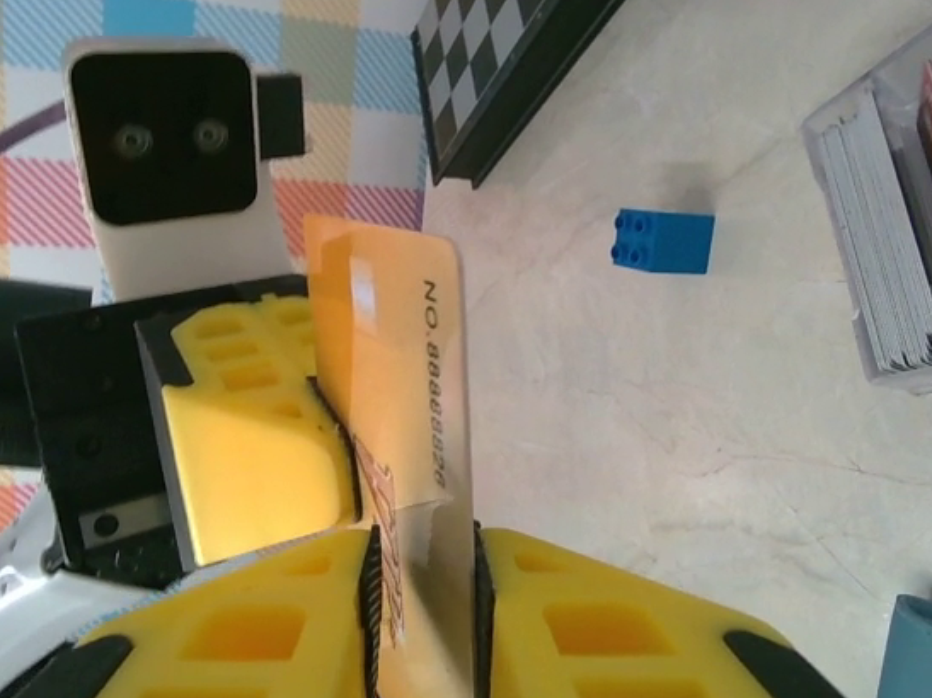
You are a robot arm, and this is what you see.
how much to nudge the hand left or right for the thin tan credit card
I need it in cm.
0.5 cm to the left.
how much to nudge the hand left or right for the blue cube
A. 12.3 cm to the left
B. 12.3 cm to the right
B. 12.3 cm to the right
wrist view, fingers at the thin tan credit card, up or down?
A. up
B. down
A. up
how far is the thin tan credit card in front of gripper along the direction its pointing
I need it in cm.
0.9 cm.
